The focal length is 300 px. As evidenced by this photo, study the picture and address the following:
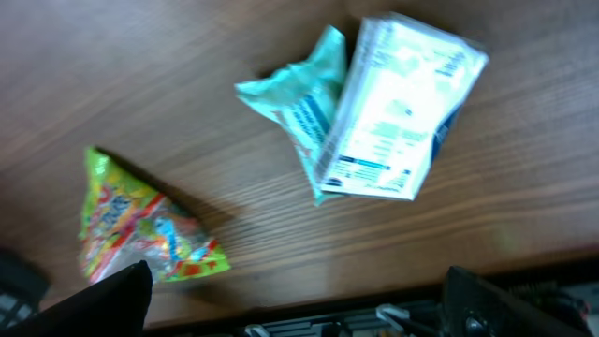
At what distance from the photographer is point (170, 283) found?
17.34 inches

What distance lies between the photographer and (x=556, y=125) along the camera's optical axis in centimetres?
23.0

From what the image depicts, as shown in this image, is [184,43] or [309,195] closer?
[184,43]

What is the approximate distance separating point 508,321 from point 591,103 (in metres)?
0.237

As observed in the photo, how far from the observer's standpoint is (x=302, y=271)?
1.257 feet

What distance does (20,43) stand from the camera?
0.237 metres

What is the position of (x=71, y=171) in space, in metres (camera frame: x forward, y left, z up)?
(0.319, 0.239, -0.005)

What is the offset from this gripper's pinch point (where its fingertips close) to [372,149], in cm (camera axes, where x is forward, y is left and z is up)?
(10.3, -4.9, 4.7)

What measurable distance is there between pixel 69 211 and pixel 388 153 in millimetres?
374

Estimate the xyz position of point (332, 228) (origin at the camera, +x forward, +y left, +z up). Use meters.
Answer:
(0.328, -0.039, -0.066)

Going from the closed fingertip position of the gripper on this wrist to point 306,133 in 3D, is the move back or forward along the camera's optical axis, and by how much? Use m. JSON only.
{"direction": "forward", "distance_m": 0.118}

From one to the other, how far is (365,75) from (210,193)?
0.205 m

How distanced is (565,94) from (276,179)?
23.4 cm

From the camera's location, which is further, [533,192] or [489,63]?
[533,192]

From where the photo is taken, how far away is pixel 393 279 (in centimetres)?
37.4

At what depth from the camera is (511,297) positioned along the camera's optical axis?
71mm

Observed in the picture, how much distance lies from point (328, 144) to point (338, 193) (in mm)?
36

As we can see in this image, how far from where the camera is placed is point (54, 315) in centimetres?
6.1

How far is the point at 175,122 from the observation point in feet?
0.873

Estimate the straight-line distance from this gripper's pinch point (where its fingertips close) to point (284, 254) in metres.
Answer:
0.279

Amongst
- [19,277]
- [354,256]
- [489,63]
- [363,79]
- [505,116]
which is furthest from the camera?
[19,277]

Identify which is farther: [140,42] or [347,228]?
[347,228]

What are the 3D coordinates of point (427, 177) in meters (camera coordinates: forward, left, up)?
(0.272, -0.117, -0.009)

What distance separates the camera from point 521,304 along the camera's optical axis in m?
0.067

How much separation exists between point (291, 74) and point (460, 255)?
0.903ft

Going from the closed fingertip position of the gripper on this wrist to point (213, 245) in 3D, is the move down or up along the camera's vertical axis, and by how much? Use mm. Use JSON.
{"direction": "down", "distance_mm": 46}

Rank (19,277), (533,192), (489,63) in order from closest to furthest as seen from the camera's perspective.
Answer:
(489,63) < (533,192) < (19,277)
